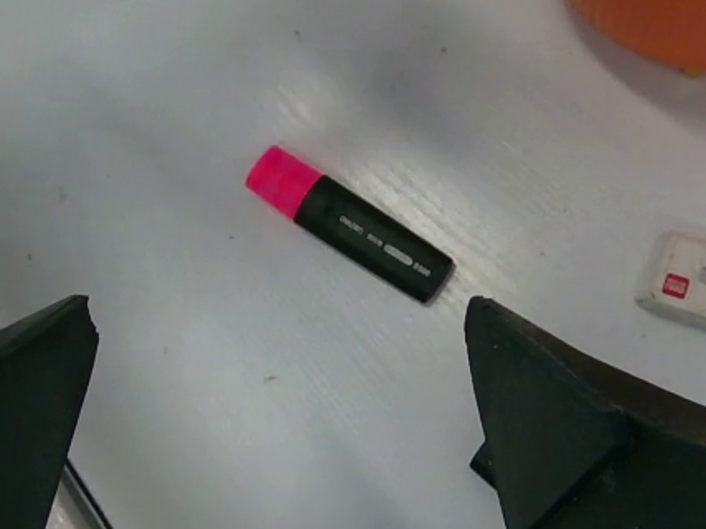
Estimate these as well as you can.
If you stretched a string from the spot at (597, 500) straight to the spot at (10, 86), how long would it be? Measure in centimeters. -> 40.3
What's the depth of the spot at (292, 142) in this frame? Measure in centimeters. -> 32.5
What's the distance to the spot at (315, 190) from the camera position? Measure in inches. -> 11.8
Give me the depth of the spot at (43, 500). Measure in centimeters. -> 11.9
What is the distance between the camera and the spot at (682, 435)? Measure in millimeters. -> 75
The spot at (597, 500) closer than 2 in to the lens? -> no
